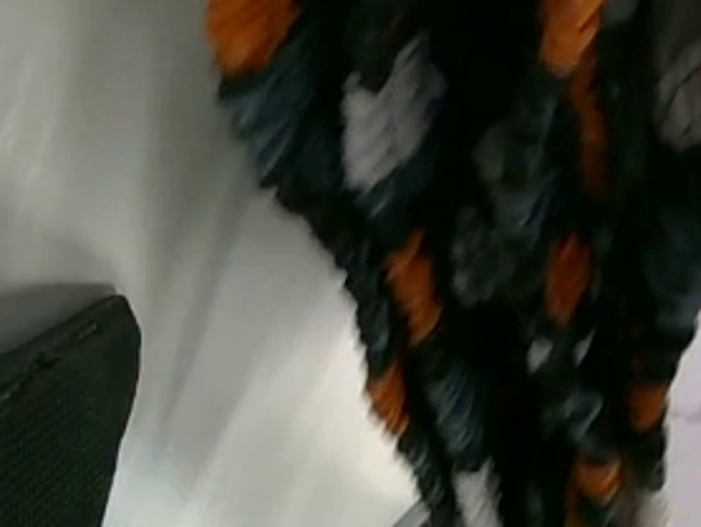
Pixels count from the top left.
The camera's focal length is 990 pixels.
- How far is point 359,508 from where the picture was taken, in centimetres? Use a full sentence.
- The distance from the camera to point 359,508 is 35.8 centimetres.
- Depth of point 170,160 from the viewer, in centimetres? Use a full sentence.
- The camera sees point 170,160 at a depth of 14.8 centimetres.
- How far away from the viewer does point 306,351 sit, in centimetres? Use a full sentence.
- The distance from the camera to point 306,351 is 23.6 centimetres.
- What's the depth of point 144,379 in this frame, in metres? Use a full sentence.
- Relative to the camera, point 144,379 sits at a depth of 0.176 metres.
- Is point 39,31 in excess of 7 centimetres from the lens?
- yes
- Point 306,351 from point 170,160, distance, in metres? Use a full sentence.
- Point 306,351 and point 170,160 are 0.096 metres apart.
